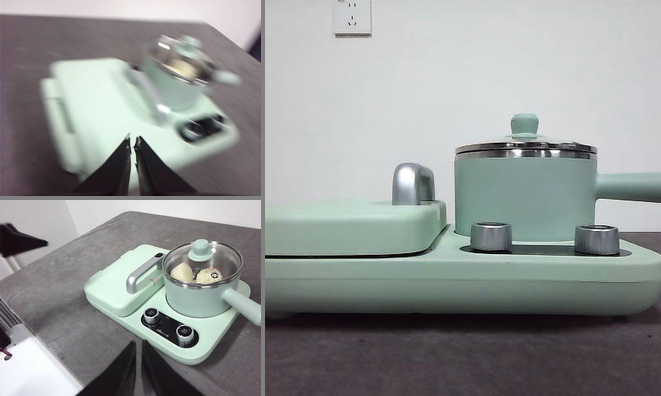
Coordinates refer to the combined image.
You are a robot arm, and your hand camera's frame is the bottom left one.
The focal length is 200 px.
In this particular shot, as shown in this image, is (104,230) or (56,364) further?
(104,230)

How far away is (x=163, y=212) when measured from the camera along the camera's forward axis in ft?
3.246

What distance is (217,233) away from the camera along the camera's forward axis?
759 mm

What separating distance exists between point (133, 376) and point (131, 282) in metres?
0.362

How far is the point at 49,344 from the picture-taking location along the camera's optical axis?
1.725 ft

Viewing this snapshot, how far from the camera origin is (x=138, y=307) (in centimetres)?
47.9

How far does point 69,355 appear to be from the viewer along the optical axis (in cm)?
48.7

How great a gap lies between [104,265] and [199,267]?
0.425 m

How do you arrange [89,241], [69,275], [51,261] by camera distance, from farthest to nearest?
[89,241]
[51,261]
[69,275]

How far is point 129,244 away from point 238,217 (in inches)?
17.08

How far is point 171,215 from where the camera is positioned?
96.8 centimetres

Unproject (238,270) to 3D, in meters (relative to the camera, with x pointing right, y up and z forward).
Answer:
(0.199, 0.050, 0.368)

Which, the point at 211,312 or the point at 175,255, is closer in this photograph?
the point at 211,312

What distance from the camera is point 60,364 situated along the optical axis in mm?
474

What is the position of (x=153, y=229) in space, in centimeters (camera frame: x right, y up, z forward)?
(10.3, 31.0, 90.6)

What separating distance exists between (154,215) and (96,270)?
0.482 meters

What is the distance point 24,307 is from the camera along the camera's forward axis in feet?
2.189

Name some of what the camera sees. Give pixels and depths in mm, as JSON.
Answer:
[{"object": "lidded mint-green cylindrical steamer pot", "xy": [201, 288], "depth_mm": 366}]
